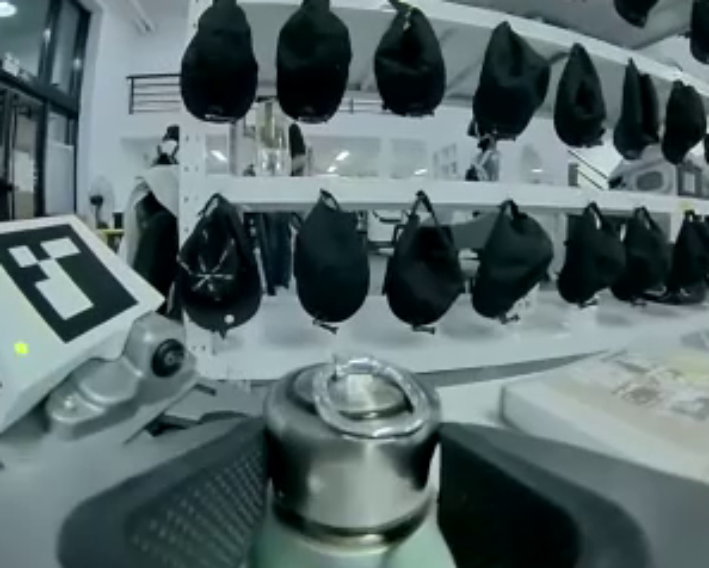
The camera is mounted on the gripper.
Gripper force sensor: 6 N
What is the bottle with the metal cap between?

It is between the two dark gripper fingers.

Depth estimate for the lid located at (349, 454), please.

Maybe 9.7 centimetres.

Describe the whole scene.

A gripper with two dark fingers is around a bottle with a shiny metal cap. Behind it, rows of black caps or bags hang from white shelving, and a white board with a black and white square marker is on the left. The room beyond looks bright, with tall dark-framed windows or doors at the left.

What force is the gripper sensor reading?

The gripper force sensor reads 6 N.

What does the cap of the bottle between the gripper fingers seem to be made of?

Shiny metal, perhaps steel

